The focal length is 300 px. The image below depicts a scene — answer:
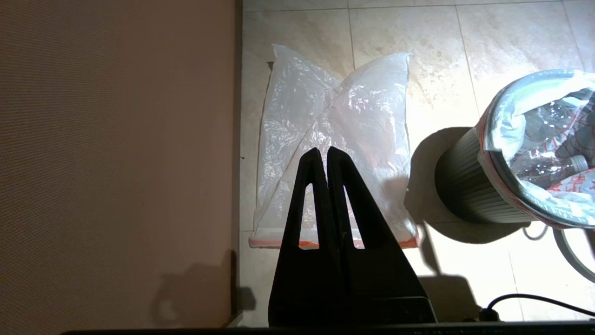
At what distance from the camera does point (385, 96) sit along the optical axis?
0.638 meters

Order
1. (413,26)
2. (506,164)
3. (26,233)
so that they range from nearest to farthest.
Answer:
1. (26,233)
2. (506,164)
3. (413,26)

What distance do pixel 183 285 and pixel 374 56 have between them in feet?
2.527

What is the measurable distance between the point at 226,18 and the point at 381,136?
0.466 m

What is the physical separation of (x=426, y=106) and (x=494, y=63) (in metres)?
0.257

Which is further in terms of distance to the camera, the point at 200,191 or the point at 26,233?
the point at 200,191

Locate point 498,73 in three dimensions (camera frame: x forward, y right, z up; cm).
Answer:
(85.5, 56.6, 27.4)

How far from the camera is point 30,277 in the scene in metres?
0.189

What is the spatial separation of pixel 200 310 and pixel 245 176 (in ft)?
1.181

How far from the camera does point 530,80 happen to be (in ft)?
1.625

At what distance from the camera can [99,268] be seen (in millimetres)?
249

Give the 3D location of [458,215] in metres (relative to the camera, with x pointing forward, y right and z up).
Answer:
(0.718, 0.379, -0.107)

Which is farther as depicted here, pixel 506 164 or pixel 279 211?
pixel 279 211

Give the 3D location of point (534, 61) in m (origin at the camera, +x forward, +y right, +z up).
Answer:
(0.868, 0.678, 0.315)

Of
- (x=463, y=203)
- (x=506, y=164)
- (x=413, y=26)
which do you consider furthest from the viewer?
(x=413, y=26)

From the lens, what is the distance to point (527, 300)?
0.667 metres

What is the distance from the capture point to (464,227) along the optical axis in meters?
0.718

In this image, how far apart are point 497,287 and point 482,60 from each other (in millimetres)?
616

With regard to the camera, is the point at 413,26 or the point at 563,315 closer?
the point at 563,315

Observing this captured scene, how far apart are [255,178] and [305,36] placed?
0.456 meters

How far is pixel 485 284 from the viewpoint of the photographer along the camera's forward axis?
67.6cm

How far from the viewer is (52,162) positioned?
210 mm

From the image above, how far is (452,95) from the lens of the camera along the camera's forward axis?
2.731 ft
